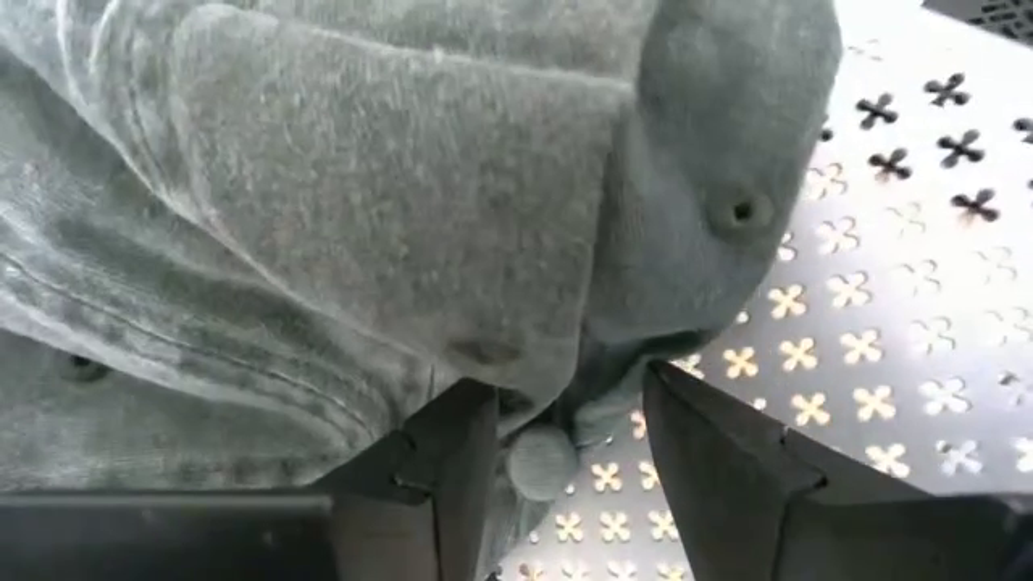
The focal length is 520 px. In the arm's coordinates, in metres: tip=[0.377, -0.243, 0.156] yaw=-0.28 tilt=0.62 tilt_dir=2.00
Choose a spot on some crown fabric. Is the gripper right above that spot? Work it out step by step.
Crown fabric: pixel (606, 349)
Going straight down, the gripper lands at: (568, 383)
Error right in the picture ≈ 0.010 m
Error up in the picture ≈ 0.007 m
Picture right, in the arm's axes = (cos(yaw), sin(yaw)) = (cos(-0.28), sin(-0.28)) = (0.961, -0.276)
Picture up, in the arm's axes = (-sin(yaw), cos(yaw)) = (0.276, 0.961)
Move = error right × picture right + error up × picture up = 0.010 × (0.961, -0.276) + 0.007 × (0.276, 0.961) = (0.012, 0.004) m
Target = tip + move = (0.377, -0.243) + (0.012, 0.004) = (0.389, -0.239) m
Distance to move = √(0.012² + 0.004²) = 0.013 m
Lined up (within 0.02 m)? 0.013 < 0.02, so yes
